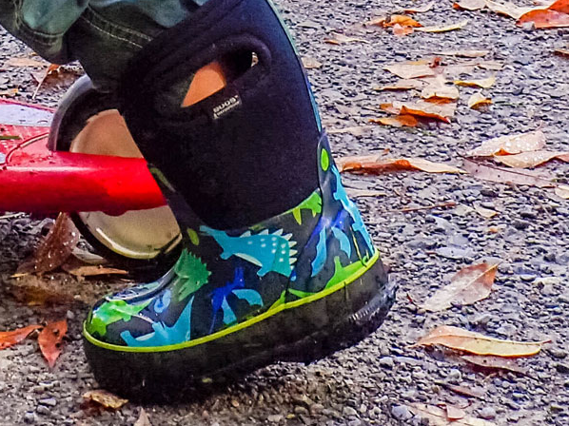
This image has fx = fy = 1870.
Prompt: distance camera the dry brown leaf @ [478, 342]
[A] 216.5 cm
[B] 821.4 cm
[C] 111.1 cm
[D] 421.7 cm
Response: C

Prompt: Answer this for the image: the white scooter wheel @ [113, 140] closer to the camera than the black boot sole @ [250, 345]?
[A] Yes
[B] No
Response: B

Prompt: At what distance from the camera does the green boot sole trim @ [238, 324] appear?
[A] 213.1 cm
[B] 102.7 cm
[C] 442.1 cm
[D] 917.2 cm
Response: B

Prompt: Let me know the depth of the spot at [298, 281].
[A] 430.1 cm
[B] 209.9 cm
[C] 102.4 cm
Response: C

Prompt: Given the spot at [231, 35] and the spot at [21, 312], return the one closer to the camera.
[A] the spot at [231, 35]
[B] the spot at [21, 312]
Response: A

